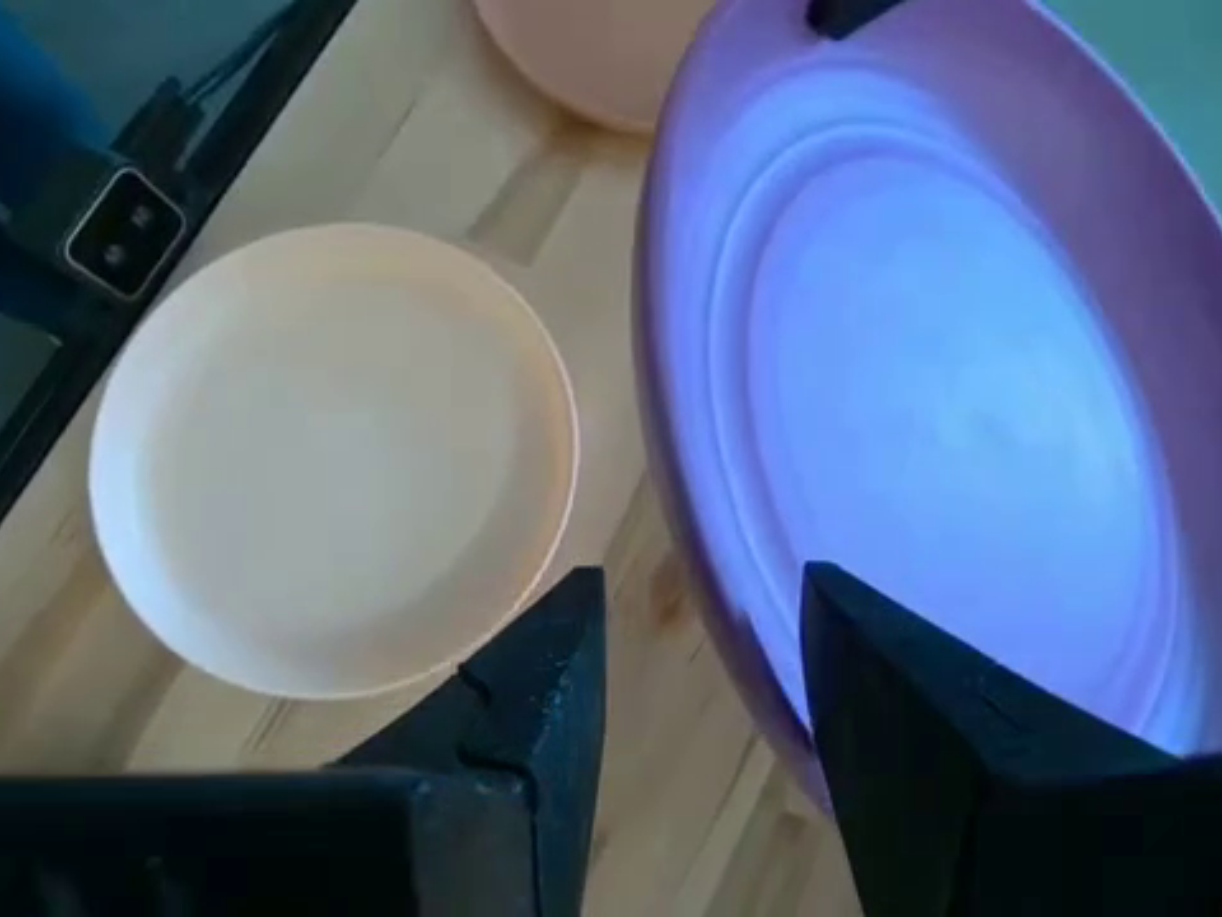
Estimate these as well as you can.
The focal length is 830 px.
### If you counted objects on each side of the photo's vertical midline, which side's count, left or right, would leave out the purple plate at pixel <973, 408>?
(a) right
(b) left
(b) left

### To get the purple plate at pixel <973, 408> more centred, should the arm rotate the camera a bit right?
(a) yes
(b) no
(a) yes

